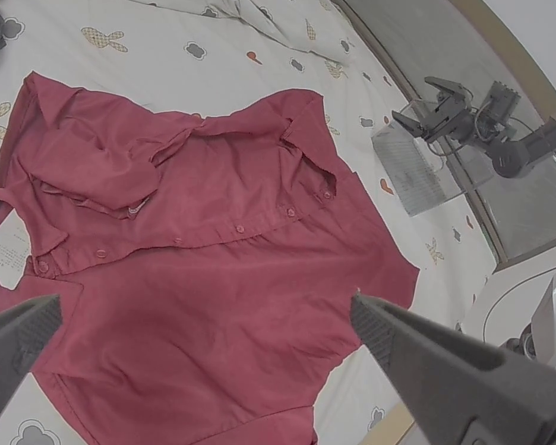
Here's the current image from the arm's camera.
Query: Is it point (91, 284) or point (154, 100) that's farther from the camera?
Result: Probably point (154, 100).
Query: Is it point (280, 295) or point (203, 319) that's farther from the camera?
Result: Probably point (280, 295).
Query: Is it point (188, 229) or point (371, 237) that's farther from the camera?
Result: Probably point (371, 237).
